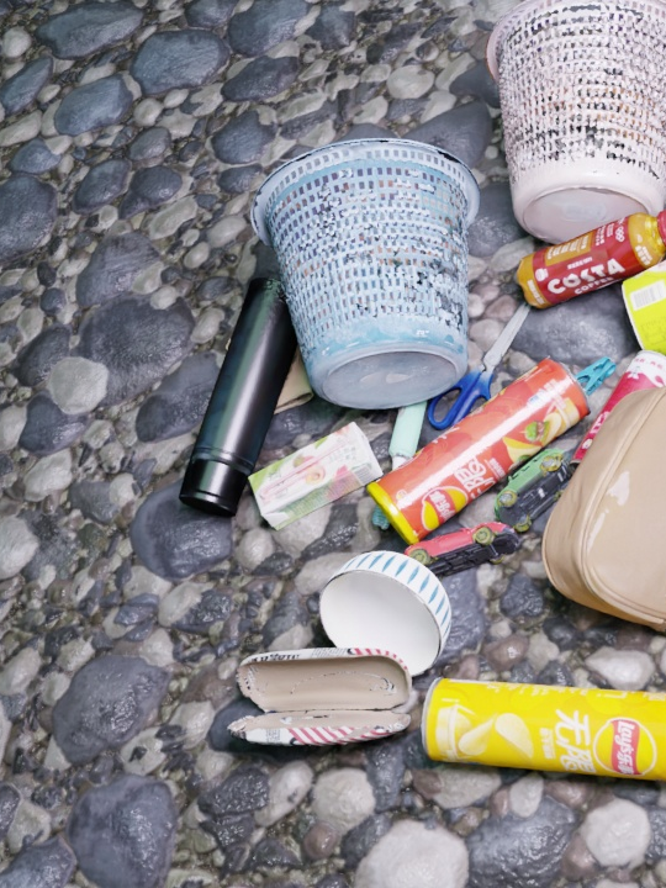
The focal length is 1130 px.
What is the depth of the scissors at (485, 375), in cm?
115.7
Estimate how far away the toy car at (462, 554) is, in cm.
103.3
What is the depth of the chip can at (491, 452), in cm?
106.1
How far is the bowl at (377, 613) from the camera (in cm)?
99.7
